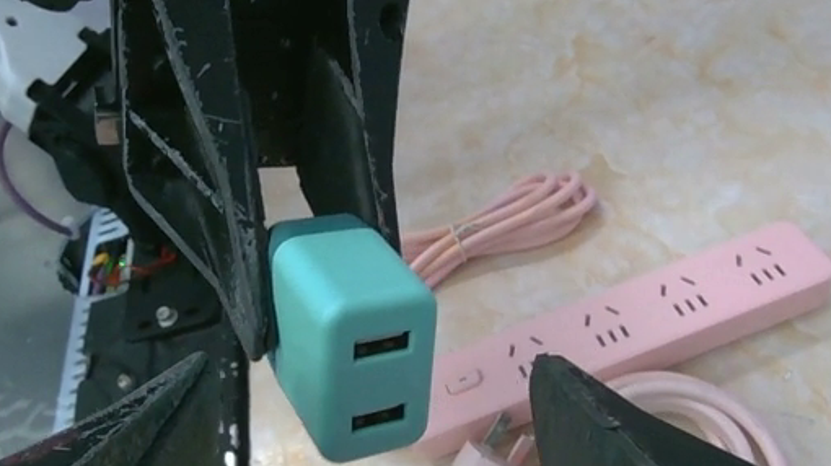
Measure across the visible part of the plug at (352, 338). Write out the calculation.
True size: about 5.5 cm
Endpoints: (352, 217), (352, 460)
Size in pixels = 460 - 217 = 243 px
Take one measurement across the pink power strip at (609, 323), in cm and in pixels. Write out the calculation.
True size: about 4.5 cm
Endpoints: (597, 293), (629, 372)
Size in pixels = sqrt((629 - 597)^2 + (372 - 293)^2) = 85 px
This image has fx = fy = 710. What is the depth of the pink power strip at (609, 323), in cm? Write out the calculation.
Depth = focal length * true size / size in pixels = 710 * 4.5 / 85 = 37.6 cm
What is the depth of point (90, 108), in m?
0.401
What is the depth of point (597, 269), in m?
0.414
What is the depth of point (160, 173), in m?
0.195
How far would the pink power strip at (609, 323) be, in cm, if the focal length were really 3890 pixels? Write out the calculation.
Depth = focal length * true size / size in pixels = 3890 * 4.5 / 85 = 205.9 cm
